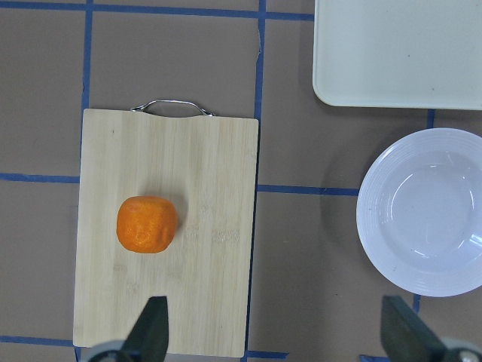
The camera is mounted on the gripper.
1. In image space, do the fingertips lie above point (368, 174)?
No.
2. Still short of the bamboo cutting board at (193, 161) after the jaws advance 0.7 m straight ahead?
No.
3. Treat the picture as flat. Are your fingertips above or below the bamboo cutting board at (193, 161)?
The fingertips appear below the bamboo cutting board at (193, 161) in the picture.
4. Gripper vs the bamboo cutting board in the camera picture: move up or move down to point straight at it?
Pointing the TCP at the bamboo cutting board means moving it in the image up.
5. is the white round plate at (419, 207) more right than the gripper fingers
Yes.
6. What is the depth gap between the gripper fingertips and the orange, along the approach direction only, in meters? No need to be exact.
Along the tool axis, the orange sits beyond the tool tip by 0.26 m.
